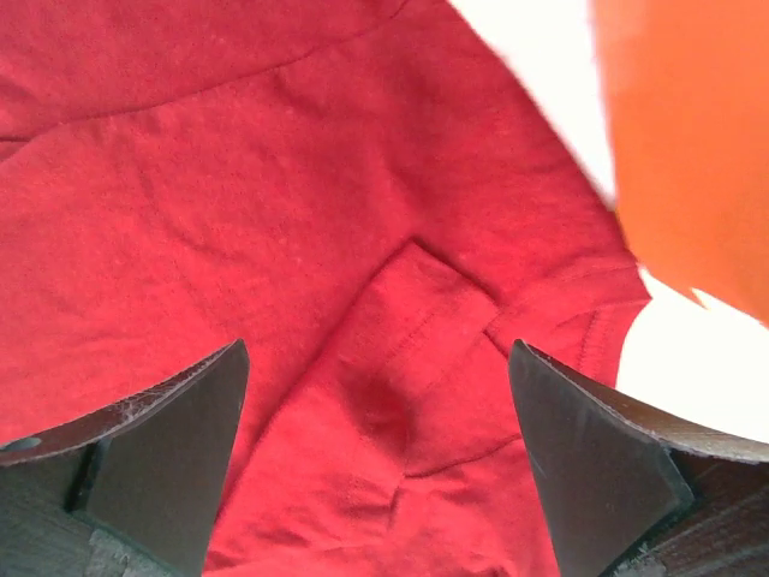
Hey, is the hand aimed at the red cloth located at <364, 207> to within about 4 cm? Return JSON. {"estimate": true}
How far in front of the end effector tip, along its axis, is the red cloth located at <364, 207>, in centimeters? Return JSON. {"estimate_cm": 9}
